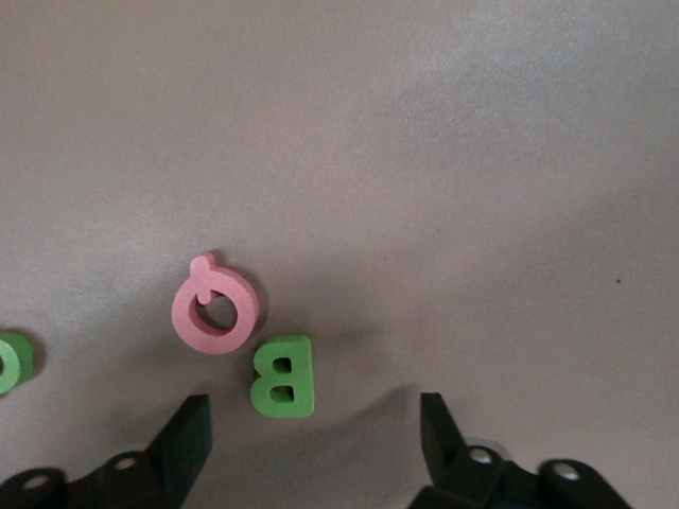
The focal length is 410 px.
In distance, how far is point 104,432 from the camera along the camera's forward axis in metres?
0.175

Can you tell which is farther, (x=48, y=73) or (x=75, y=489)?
(x=48, y=73)

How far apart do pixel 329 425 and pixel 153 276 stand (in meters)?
0.094

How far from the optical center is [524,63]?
14.6cm

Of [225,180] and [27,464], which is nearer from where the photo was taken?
[225,180]

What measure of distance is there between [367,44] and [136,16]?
0.280 feet

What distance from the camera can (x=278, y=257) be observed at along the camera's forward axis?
0.525ft

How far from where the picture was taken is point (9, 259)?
0.542ft

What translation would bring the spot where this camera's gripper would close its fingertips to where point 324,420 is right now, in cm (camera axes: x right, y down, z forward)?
(0.3, 0.8, 0.5)

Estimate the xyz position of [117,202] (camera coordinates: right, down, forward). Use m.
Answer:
(-0.088, -0.021, 0.159)

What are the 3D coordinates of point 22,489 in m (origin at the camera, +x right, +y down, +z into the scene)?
(-0.075, 0.055, 0.095)

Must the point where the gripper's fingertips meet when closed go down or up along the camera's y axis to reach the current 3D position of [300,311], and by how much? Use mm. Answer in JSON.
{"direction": "up", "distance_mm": 38}

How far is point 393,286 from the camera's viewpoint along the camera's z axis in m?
0.160

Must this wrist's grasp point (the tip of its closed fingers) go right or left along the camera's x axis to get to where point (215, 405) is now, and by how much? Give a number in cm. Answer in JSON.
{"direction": "left", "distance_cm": 4.2}

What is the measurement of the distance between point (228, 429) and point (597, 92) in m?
0.194

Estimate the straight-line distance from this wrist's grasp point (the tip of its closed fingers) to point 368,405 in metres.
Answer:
0.022

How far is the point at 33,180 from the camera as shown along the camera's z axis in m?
0.160

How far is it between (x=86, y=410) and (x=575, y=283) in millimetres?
207

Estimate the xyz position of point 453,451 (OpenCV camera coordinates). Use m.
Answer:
(0.031, 0.054, 0.114)

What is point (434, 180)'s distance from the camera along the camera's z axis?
153 millimetres

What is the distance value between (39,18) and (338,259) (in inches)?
5.59

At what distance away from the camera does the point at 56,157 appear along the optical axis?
0.158 m

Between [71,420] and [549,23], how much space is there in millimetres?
246

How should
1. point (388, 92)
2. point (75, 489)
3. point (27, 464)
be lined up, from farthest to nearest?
point (27, 464), point (388, 92), point (75, 489)

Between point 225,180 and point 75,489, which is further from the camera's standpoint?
point 225,180

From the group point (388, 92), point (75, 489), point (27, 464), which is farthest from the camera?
point (27, 464)

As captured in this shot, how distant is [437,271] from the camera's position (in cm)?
15.8
